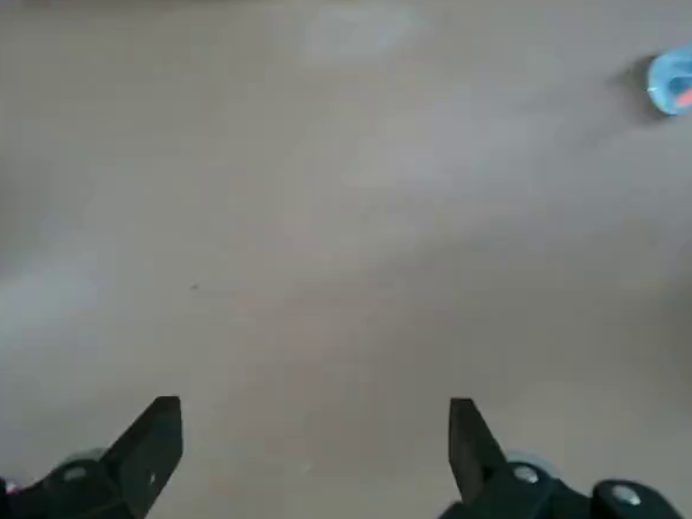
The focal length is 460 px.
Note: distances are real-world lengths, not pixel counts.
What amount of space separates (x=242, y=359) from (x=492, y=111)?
39.3 centimetres

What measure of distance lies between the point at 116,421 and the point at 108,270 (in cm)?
14.7

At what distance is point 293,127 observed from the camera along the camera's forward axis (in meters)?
0.468

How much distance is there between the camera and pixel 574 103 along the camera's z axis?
551mm

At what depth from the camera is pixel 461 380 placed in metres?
0.525

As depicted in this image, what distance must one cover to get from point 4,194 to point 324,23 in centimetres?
35.0

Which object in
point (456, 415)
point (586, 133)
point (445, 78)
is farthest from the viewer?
point (586, 133)

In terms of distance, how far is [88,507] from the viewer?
0.081 m

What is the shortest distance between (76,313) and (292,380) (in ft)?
0.719

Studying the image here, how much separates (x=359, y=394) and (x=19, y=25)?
1.585ft

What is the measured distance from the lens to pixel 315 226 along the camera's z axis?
47.7cm

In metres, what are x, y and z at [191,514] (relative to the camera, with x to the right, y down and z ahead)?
(-0.157, 0.259, 0.455)

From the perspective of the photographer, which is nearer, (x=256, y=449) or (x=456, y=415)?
(x=456, y=415)

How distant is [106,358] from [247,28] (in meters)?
0.353

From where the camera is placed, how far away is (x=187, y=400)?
45.1cm

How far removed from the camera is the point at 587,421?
571 millimetres

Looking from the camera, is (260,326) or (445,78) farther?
(445,78)

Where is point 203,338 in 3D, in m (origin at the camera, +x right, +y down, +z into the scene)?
(-0.142, 0.079, 0.453)

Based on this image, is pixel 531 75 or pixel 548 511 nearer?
pixel 548 511

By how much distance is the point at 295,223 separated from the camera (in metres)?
0.472

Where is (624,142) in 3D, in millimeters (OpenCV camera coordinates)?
(352, -149, 571)

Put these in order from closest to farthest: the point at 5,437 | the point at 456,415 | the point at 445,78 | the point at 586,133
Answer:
the point at 456,415, the point at 5,437, the point at 445,78, the point at 586,133

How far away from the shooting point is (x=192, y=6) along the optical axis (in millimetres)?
439
